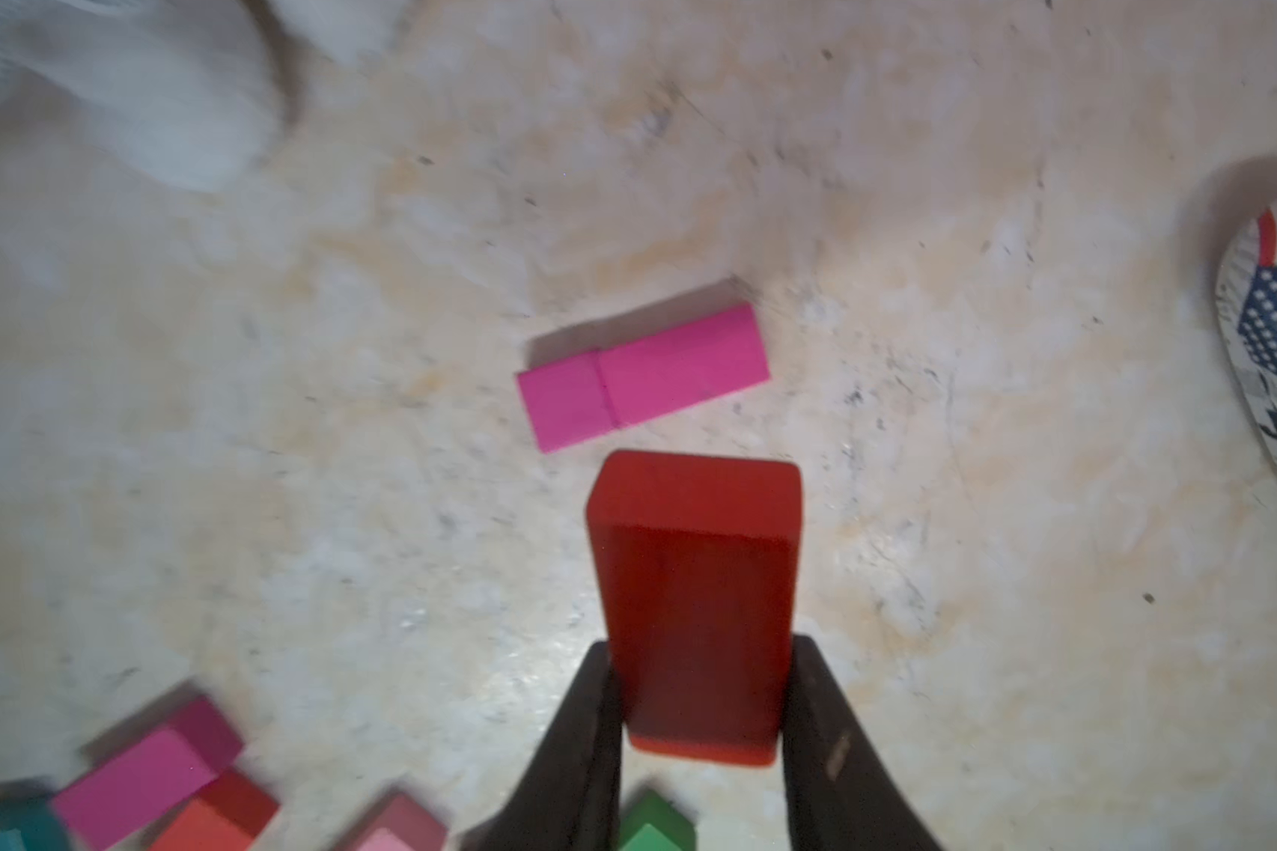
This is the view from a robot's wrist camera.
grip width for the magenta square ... 31 millimetres
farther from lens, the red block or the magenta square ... the magenta square
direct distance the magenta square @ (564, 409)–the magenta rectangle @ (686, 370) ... 48 millimetres
